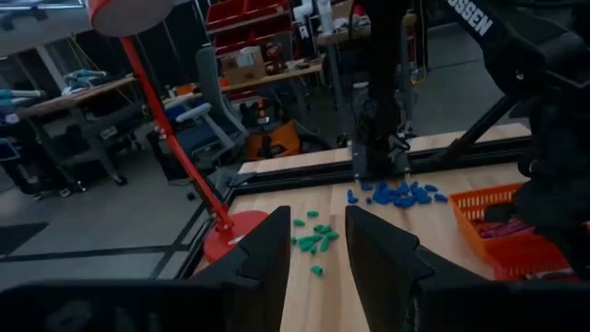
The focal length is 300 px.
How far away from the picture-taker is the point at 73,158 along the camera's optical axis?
3304 mm

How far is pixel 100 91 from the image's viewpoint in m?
3.158

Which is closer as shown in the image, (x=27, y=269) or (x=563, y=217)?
(x=563, y=217)

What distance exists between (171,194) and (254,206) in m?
2.415

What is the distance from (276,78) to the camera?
105.09 inches

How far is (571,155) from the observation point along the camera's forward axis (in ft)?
0.979

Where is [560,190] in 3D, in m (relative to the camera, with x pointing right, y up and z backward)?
(0.256, -0.021, -0.287)

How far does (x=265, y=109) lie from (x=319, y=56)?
2.396ft

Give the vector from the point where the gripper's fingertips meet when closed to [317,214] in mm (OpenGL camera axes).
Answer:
(32, -75, -507)

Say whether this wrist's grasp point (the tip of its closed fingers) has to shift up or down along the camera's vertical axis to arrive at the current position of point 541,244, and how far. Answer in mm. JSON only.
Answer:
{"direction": "down", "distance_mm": 78}

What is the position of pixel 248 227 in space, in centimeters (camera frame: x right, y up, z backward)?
(-9.5, -11.5, -58.8)

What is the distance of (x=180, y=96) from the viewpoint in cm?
279.5

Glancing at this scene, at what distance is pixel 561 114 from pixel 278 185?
546mm

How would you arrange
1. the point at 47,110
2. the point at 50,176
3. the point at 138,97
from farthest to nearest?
the point at 138,97, the point at 50,176, the point at 47,110

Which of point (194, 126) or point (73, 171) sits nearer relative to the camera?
point (194, 126)

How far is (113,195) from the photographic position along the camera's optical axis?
3156 millimetres

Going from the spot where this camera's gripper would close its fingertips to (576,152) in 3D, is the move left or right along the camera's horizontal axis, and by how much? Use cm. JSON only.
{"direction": "right", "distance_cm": 27.0}

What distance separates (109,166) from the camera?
3.364 metres

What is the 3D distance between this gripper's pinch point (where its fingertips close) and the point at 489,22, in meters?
0.360

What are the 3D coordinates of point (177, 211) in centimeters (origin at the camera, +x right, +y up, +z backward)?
(-101.3, -36.4, -252.4)

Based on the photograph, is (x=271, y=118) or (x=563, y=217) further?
(x=271, y=118)

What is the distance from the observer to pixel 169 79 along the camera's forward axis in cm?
418.8

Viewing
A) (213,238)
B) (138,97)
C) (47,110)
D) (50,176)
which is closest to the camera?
(213,238)

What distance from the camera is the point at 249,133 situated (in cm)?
250.7

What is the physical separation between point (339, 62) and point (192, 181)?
2333mm

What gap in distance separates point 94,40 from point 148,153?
195.7 centimetres

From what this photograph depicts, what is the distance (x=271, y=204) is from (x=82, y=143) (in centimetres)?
361.7
